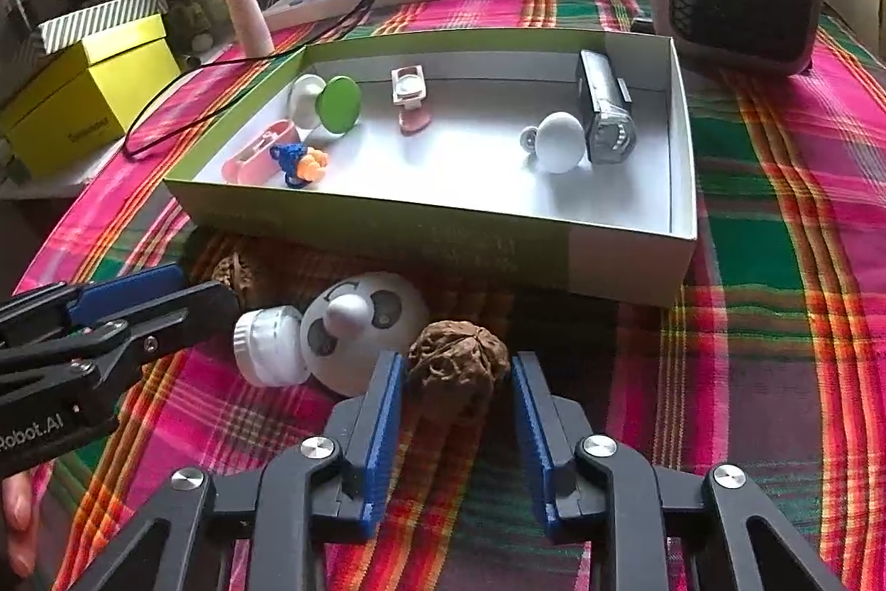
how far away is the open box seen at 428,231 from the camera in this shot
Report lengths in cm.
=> Roughly 14.7cm.
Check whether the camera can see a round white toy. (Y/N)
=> Y
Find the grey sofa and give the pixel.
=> I can't find the grey sofa in this picture.
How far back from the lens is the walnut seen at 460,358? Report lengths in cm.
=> Approximately 10.9cm.
